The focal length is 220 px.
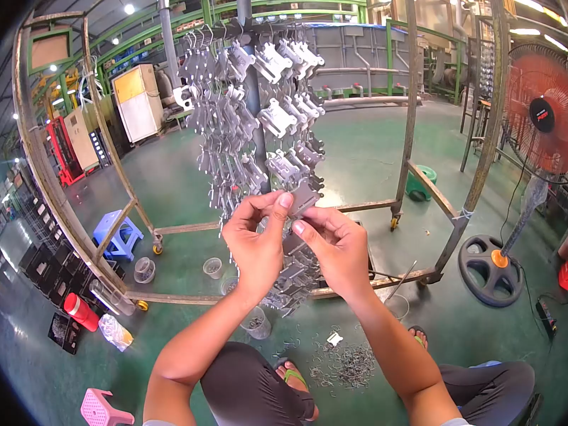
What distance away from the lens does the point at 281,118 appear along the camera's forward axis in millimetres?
300

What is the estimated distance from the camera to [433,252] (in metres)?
0.991

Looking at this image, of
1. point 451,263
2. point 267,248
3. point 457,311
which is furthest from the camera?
point 451,263

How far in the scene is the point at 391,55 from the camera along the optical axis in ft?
9.202

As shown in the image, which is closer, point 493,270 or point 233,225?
point 233,225

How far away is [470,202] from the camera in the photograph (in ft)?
1.597

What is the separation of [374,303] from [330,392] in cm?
59.4

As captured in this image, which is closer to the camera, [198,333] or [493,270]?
[198,333]

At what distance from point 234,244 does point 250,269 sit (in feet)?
0.120

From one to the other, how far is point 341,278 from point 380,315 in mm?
83

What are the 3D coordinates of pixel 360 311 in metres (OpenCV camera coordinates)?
(0.102, 0.135, 0.263)

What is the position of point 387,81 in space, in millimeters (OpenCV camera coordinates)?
(1908, -2470, 3217)

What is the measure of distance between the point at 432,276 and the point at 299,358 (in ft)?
2.085

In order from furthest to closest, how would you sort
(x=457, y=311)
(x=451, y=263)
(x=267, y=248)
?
(x=451, y=263), (x=457, y=311), (x=267, y=248)

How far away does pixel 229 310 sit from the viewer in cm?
27.0

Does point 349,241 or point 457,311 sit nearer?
point 349,241

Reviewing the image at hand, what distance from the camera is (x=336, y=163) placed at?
1890 millimetres

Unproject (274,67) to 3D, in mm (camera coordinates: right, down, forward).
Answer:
(-15, -196, 248)

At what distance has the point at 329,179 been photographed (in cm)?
167.6

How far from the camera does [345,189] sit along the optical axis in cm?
152.4

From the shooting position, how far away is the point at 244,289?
0.269 metres

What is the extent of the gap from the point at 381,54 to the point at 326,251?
4.037 m

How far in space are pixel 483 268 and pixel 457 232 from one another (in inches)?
19.72
